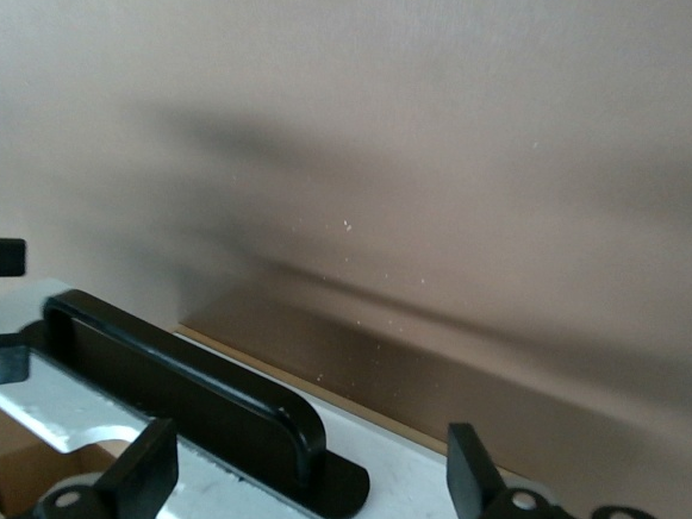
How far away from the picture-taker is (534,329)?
266 millimetres

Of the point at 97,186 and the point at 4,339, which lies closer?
the point at 4,339

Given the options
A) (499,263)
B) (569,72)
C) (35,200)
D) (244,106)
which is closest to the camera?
(569,72)

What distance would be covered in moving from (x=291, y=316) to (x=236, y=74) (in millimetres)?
179

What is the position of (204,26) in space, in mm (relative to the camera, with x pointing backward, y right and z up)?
(-312, -96, 158)

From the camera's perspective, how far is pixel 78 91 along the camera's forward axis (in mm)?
401

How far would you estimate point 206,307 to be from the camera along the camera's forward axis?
1.344ft

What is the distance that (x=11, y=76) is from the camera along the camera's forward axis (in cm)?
44.4

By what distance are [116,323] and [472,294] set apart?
205mm

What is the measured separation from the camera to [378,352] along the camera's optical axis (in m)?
0.330

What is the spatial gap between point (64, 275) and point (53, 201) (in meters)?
0.089

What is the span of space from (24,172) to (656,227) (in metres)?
0.567

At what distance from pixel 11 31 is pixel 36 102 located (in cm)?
6.2

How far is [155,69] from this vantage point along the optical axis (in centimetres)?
34.7

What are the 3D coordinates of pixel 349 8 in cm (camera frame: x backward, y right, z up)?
(-25.8, 0.2, 14.0)

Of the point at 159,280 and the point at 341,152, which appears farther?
the point at 159,280

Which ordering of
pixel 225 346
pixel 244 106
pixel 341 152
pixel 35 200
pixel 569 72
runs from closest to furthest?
pixel 569 72 → pixel 341 152 → pixel 244 106 → pixel 225 346 → pixel 35 200

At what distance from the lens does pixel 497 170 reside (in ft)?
0.812

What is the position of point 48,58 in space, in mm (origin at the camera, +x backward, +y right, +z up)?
(-407, -264, 178)

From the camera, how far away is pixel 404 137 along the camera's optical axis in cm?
26.7

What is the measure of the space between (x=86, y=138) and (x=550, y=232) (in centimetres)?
39.8

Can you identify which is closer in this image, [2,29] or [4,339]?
[4,339]

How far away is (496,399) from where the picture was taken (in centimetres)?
29.5
